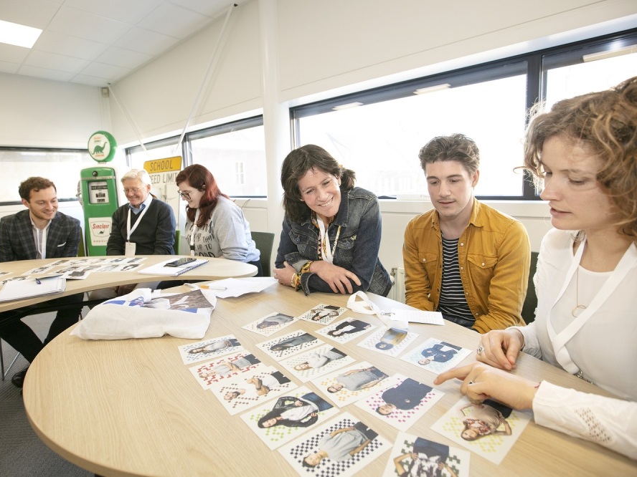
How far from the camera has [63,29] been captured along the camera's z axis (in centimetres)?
382

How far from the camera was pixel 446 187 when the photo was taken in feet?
4.91

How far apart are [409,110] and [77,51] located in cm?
436

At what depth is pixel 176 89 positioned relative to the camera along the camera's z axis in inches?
185

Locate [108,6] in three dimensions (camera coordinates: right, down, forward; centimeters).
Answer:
(-208, -231, 339)

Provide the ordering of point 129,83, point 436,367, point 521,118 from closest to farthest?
point 436,367 < point 521,118 < point 129,83

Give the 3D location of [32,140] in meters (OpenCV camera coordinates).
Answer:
(-4.43, -1.53, 5.26)

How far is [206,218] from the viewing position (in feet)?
8.92

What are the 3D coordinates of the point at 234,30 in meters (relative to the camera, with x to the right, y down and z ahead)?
(-0.91, -2.26, 3.77)

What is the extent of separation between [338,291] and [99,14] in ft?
13.2

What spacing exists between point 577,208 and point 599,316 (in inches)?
10.0

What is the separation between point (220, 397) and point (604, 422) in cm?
76

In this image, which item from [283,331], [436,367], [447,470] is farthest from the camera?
[283,331]

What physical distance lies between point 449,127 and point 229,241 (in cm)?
190

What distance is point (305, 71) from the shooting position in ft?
10.5

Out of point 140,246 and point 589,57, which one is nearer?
point 589,57

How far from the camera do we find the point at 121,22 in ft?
12.3

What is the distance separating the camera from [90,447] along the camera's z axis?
2.16 feet

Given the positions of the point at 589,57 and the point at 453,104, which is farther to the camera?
the point at 453,104

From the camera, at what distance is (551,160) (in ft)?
2.76

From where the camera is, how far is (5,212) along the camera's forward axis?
5081mm

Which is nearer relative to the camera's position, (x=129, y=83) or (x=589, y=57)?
(x=589, y=57)

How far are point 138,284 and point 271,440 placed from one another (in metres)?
2.43
